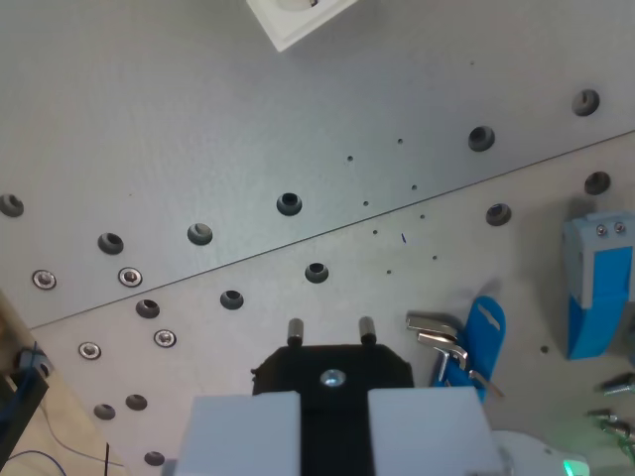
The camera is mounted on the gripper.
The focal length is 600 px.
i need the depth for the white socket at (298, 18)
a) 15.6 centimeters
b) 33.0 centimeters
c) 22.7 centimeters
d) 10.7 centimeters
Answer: b
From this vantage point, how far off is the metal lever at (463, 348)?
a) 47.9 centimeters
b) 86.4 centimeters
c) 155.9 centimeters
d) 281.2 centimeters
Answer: a
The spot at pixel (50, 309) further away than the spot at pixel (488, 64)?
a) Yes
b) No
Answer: a
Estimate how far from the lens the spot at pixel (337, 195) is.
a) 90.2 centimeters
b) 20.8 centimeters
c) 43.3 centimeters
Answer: c
